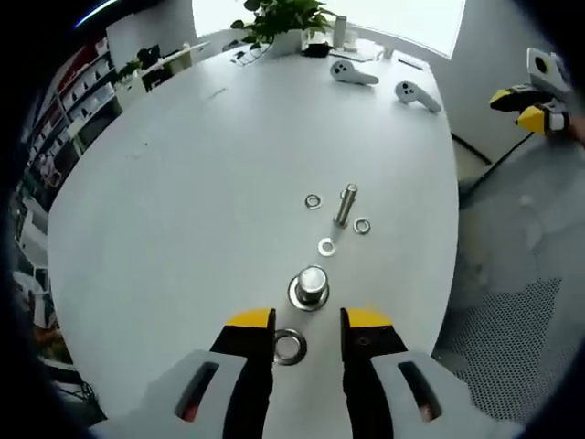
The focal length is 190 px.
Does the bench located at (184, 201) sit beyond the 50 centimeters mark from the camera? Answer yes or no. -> no
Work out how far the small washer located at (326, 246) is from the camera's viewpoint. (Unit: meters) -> Roughly 0.199 meters from the viewpoint.
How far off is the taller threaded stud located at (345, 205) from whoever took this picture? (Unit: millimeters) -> Approximately 175 millimeters.
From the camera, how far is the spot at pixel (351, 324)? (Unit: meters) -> About 0.083 meters.
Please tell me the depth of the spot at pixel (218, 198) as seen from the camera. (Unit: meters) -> Maybe 0.226 meters.
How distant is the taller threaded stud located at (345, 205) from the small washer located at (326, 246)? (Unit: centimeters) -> ~4.9 centimeters
